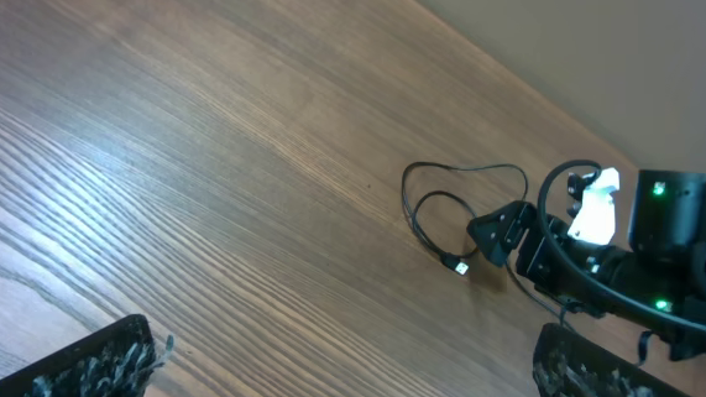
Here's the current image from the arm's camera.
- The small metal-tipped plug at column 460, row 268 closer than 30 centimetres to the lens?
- No.
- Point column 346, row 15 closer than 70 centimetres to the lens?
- Yes.
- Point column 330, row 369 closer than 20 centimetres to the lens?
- No.
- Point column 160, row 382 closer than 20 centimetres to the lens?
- No.
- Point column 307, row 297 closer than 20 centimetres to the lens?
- No.
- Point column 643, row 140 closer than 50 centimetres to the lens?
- No.
